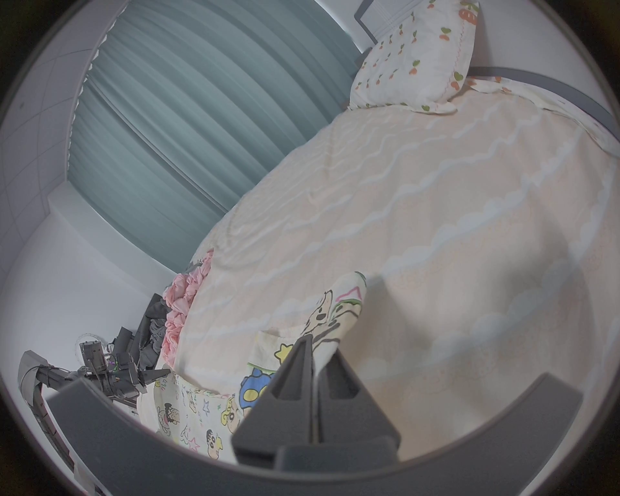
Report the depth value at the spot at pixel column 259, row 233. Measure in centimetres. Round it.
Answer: Around 42cm
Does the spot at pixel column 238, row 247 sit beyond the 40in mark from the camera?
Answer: Nope
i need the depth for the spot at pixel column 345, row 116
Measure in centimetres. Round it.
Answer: Around 67cm
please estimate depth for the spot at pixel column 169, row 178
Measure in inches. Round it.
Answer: Around 48in
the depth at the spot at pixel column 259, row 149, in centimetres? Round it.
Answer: Around 114cm
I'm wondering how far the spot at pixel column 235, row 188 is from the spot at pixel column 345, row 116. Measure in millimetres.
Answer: Around 1069mm
